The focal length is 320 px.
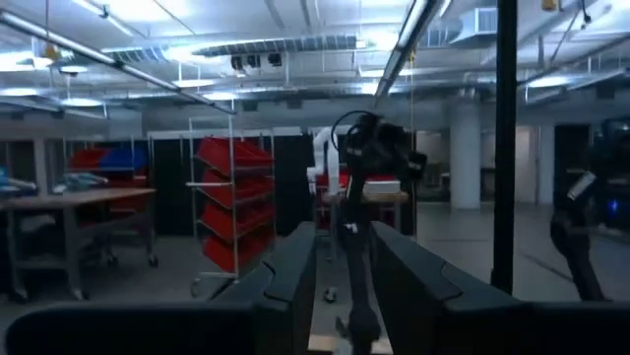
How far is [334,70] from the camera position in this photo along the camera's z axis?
14.420 ft

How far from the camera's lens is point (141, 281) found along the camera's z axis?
10.576 ft

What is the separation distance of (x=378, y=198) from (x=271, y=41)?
7.262 feet

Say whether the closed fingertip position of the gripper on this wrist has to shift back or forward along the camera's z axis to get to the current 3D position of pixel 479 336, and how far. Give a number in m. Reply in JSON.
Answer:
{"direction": "back", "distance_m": 0.061}

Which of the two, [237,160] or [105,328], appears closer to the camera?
[105,328]

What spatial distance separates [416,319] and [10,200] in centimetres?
394.5

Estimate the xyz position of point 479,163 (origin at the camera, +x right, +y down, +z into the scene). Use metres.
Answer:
(2.640, -0.278, 5.164)

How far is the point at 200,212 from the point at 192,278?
808 millimetres

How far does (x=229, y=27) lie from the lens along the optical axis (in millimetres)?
3579

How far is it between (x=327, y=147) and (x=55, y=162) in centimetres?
363.6

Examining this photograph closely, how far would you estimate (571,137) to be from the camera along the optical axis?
4810 mm

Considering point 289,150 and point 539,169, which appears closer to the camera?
point 289,150

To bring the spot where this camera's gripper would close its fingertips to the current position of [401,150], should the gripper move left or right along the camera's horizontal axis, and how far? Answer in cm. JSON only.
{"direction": "right", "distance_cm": 16.8}

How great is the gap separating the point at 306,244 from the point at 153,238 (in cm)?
419.1

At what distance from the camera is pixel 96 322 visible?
0.035m

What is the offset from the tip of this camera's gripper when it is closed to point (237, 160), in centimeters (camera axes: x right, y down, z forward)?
(-74.8, -20.4, 283.6)

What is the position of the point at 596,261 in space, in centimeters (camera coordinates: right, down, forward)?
(338.7, 99.0, 383.6)

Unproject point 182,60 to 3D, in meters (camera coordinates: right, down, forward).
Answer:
(-1.729, -1.529, 4.056)

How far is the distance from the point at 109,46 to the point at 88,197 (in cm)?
186.7

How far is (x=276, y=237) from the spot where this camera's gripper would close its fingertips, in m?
3.937

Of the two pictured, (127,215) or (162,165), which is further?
(162,165)

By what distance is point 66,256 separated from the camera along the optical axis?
2911mm

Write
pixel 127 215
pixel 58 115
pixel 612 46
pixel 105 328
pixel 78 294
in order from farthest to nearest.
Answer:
pixel 58 115
pixel 612 46
pixel 127 215
pixel 78 294
pixel 105 328

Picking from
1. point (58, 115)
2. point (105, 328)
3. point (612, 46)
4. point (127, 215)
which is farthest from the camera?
point (58, 115)

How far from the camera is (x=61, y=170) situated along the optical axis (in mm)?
3920

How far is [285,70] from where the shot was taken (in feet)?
14.380

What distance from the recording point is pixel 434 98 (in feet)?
16.832
